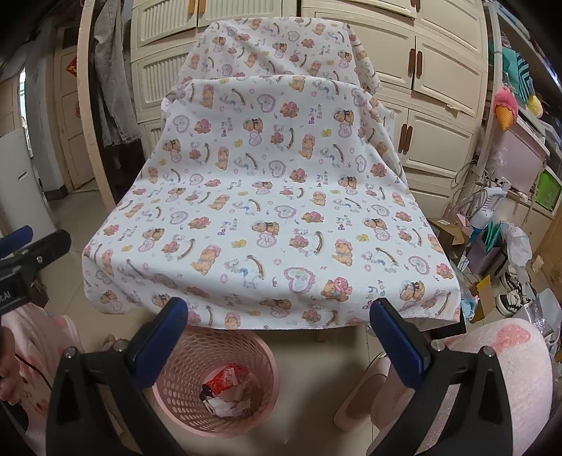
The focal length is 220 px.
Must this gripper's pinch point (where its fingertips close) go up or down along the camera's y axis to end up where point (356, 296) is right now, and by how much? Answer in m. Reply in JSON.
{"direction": "down", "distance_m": 0.028}

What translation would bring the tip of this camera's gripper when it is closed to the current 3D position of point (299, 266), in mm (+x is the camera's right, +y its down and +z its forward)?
(21, -3, 110)

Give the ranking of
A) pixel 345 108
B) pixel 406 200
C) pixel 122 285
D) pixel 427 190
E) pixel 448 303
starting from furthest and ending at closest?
1. pixel 427 190
2. pixel 406 200
3. pixel 345 108
4. pixel 122 285
5. pixel 448 303

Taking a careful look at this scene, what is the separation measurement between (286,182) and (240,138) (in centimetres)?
12.2

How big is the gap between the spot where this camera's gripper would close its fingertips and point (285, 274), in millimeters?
100

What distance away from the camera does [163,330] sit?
74mm

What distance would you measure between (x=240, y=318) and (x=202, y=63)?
0.607 m

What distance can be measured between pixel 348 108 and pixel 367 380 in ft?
2.112

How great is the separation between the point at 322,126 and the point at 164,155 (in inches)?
12.35

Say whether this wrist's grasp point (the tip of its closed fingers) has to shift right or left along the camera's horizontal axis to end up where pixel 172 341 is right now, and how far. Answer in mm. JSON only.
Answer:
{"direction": "left", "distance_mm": 49}

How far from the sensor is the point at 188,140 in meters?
0.361

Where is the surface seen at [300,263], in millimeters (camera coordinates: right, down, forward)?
(24, 30, 243)

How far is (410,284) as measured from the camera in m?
0.217

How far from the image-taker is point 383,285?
21.8cm

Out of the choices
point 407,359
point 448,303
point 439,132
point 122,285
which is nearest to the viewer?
point 407,359

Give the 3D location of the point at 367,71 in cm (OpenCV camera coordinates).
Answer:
(23.6, -44.3, 41.3)

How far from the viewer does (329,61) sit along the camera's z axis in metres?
0.393

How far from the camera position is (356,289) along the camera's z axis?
0.217 metres

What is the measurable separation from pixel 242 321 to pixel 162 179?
34.5cm

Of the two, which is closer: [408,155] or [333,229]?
[333,229]

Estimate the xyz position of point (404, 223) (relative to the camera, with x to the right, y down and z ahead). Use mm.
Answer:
(206, -21, 313)

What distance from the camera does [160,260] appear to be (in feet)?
0.777

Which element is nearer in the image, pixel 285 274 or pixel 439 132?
pixel 285 274

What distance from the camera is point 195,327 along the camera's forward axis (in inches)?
15.30

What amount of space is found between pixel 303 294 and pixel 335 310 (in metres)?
0.050

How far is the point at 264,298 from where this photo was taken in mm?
231

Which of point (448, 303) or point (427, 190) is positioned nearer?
point (448, 303)
